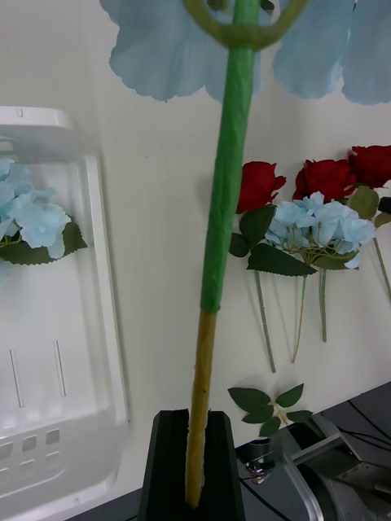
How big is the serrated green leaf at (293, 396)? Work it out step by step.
Real size ≈ 4.4 cm
Edges: (278, 404), (302, 392)
Size in pixels = √((302 - 278)² + (404 - 392)²) = 27 px
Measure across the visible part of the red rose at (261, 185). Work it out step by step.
Real size ≈ 5.6 cm
Edges: (259, 206), (265, 163)
Size in pixels = √((265 - 259)² + (206 - 163)²) = 43 px
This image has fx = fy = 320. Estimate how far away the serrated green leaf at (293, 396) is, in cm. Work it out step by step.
Depth = focal length × real size / size in pixels = 320 × 4.4 / 27 = 52.1 cm
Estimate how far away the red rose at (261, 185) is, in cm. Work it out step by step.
Depth = focal length × real size / size in pixels = 320 × 5.6 / 43 = 41.7 cm
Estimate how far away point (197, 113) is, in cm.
43.4
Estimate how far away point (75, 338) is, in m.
0.40
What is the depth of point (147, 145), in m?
0.41
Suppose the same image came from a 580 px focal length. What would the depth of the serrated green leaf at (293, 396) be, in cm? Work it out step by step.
Depth = focal length × real size / size in pixels = 580 × 4.4 / 27 = 94.5 cm
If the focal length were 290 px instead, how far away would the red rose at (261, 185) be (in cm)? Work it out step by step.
Depth = focal length × real size / size in pixels = 290 × 5.6 / 43 = 37.8 cm
